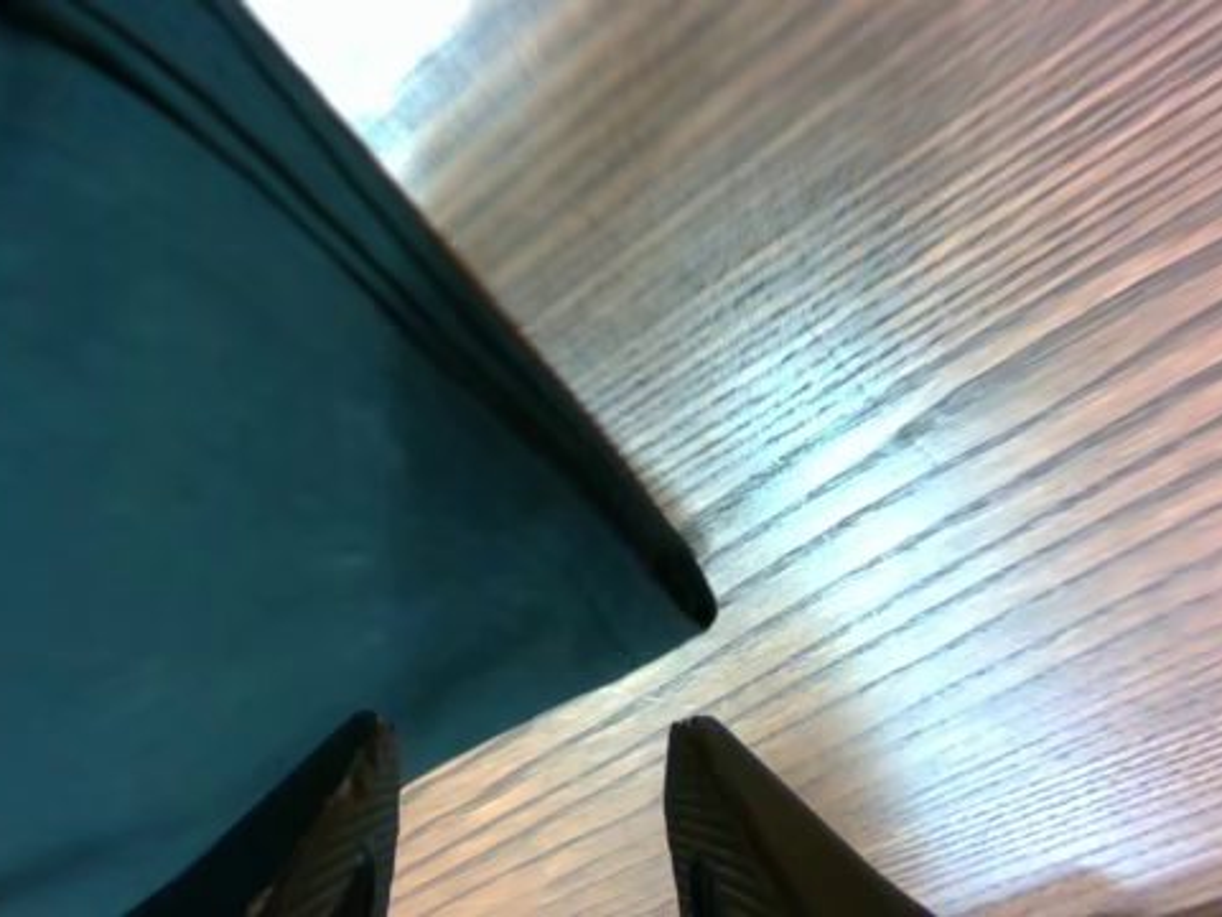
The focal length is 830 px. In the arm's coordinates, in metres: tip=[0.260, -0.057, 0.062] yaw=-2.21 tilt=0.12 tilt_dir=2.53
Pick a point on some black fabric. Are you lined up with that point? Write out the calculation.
Black fabric: at (176, 495)
Where the gripper would land: (530, 443)
Error right in the picture ≈ -0.070 m
Error up in the picture ≈ -0.013 m
Picture right, in the arm's axes = (cos(yaw), sin(yaw)) = (cos(-2.21), sin(-2.21)) = (-0.597, -0.803)
Picture up, in the arm's axes = (-sin(yaw), cos(yaw)) = (0.803, -0.597)
Move = error right × picture right + error up × picture up = -0.070 × (-0.597, -0.803) + (-0.013) × (0.803, -0.597) = (0.031, 0.064) m
Goal = tip + move = (0.260, -0.057) + (0.031, 0.064) = (0.291, 0.007) m
Distance to move = √(0.031² + 0.064²) = 0.071 m
Lined up (within 0.02 m)? 0.071 ≥ 0.02, so no
